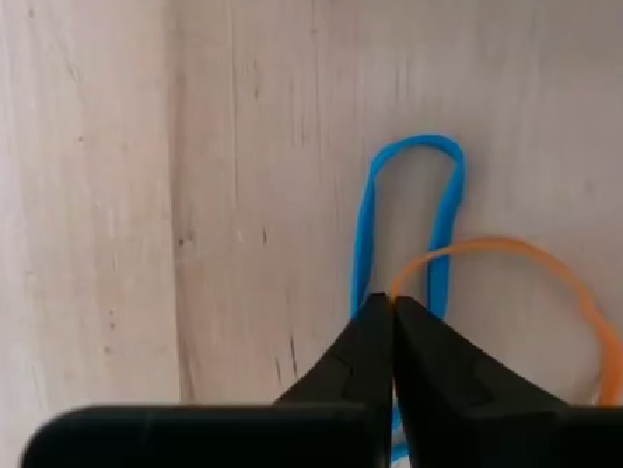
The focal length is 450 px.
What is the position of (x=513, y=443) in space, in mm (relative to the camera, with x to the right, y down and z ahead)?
(20, 20, 42)

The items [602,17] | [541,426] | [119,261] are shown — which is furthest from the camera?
[119,261]

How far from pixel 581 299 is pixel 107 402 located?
0.13m

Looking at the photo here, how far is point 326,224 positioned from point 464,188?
0.03m

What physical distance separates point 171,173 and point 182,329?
4.1cm

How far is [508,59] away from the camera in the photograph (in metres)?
0.10

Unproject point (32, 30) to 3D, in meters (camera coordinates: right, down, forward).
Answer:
(-0.067, -0.049, 0.116)

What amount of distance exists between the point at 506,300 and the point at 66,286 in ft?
0.37

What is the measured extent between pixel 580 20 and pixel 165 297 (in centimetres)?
12.0

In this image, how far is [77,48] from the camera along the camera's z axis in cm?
11.5

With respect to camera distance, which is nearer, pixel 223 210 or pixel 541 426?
pixel 541 426

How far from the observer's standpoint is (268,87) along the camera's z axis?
0.11 metres

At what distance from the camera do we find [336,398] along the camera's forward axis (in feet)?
0.20

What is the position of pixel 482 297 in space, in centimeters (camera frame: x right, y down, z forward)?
(4.3, 1.6, 10.9)

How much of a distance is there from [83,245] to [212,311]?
38 mm

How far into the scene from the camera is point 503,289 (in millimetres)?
108

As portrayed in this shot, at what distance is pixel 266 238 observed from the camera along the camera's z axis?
0.12 meters

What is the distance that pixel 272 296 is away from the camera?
4.61 inches

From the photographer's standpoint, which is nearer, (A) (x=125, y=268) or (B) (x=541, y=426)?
(B) (x=541, y=426)

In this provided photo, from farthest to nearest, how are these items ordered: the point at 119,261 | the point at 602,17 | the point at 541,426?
the point at 119,261, the point at 602,17, the point at 541,426

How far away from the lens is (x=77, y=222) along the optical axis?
0.12 m

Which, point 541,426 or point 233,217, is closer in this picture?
point 541,426

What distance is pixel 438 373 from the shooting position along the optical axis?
0.07 m
